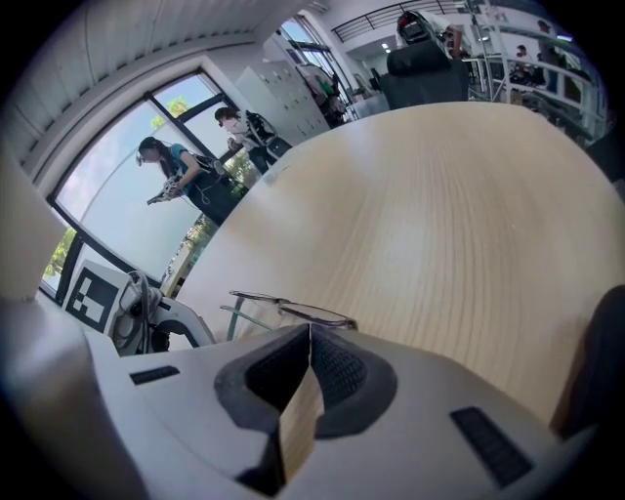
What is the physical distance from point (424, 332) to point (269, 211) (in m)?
0.34

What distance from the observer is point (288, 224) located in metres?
0.25

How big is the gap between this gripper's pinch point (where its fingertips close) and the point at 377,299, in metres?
0.07

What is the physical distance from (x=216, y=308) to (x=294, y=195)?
0.891 ft

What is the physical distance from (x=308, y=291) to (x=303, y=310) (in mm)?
21

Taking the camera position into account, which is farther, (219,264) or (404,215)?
(219,264)

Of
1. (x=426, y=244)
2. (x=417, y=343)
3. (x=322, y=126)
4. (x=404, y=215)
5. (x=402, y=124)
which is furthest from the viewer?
(x=322, y=126)

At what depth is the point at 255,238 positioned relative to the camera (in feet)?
0.95

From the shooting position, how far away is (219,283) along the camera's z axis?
277 mm

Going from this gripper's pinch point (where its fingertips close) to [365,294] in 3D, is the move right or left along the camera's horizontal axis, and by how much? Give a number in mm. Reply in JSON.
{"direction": "right", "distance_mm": 55}

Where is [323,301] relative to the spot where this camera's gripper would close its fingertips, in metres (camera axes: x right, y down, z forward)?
(0.019, -0.003, 0.036)

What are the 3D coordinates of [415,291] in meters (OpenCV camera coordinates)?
(0.083, 0.032, 0.103)

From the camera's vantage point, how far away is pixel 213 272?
12.60 inches

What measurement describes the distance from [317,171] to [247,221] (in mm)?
218

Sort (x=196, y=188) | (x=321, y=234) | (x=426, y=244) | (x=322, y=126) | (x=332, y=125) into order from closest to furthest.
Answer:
(x=426, y=244) → (x=321, y=234) → (x=196, y=188) → (x=322, y=126) → (x=332, y=125)

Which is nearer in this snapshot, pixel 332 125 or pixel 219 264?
pixel 219 264

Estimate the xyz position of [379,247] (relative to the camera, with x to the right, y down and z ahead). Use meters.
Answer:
(0.068, -0.004, 0.141)

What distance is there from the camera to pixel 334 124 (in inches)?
96.99

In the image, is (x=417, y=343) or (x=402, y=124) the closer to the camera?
(x=417, y=343)

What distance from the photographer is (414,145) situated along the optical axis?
0.627 ft

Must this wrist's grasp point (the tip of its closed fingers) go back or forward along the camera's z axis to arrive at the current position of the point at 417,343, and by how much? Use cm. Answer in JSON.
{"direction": "back", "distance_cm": 2.3}

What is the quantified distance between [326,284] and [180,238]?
2.09 metres

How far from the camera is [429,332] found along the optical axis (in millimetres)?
83

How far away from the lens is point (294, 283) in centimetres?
17.4

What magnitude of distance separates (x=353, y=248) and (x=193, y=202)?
1.41 meters

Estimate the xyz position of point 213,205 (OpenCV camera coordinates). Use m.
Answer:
(-0.838, -0.392, 1.096)

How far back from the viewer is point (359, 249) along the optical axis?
0.15m
